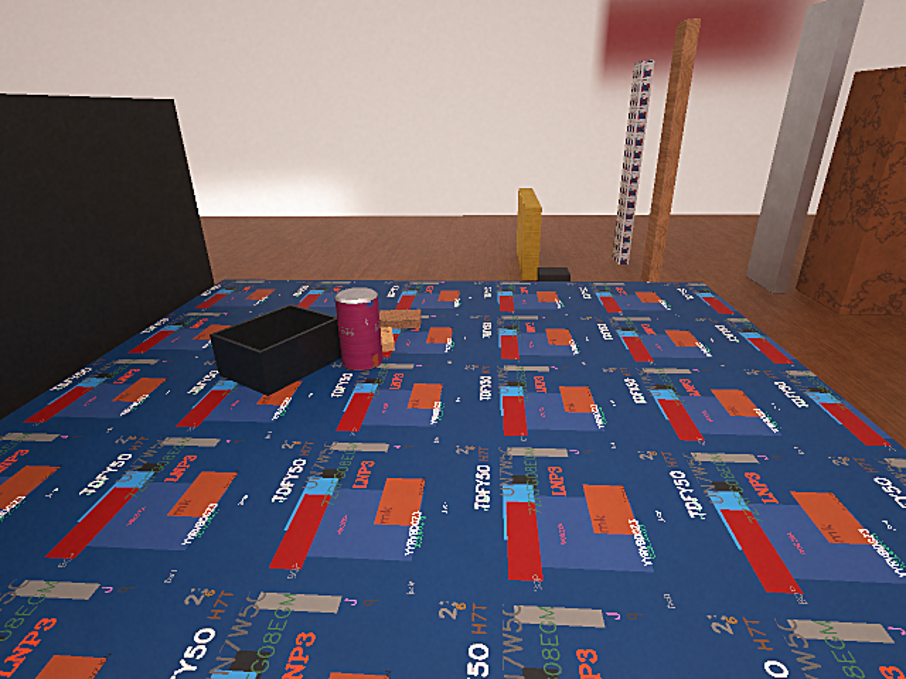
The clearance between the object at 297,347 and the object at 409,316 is 5 in.
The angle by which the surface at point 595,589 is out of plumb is 90°.
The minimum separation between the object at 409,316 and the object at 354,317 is 4 in.
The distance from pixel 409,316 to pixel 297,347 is 10 in.
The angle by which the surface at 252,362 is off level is 90°.
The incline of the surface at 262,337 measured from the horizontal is 90°.
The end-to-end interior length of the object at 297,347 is 6 in.
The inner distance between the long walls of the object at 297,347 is 4 in.
